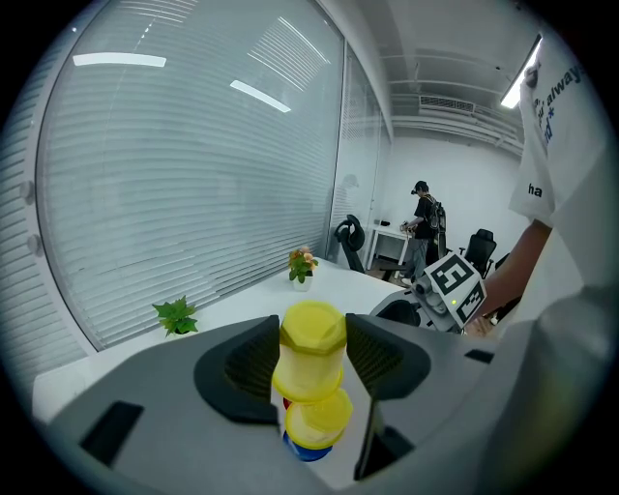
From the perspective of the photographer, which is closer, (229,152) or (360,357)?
(360,357)

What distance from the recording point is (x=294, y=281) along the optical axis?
0.493m

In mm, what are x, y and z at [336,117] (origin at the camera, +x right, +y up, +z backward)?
(141, 709, -644)

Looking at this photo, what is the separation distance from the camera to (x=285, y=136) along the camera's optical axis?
1.466ft

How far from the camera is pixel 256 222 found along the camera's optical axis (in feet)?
1.546

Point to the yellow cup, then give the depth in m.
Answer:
(311, 357), 0.087 m

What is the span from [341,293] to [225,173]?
0.545m

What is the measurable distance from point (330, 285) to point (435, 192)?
2803 mm

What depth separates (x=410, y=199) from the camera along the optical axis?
226.9 cm

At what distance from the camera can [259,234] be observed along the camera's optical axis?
497 mm

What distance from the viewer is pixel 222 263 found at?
1.318ft

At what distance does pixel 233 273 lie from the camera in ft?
1.452

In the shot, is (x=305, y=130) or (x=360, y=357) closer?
(x=360, y=357)

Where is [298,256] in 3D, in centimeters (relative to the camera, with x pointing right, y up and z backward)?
(-4.0, -3.7, -48.5)

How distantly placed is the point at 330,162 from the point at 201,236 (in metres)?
0.702

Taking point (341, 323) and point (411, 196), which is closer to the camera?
point (341, 323)

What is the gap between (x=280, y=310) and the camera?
0.411 m

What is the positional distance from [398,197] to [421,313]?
2789 millimetres
